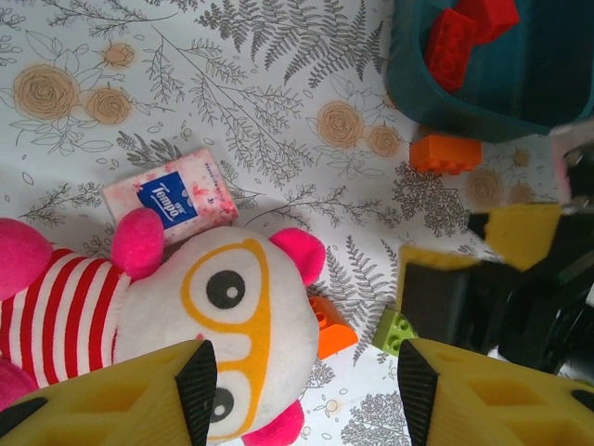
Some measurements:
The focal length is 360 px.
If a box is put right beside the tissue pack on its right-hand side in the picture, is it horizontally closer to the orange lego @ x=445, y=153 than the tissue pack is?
yes
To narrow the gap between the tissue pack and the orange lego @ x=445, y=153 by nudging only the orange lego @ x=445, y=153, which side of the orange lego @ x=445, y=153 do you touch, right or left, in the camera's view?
right
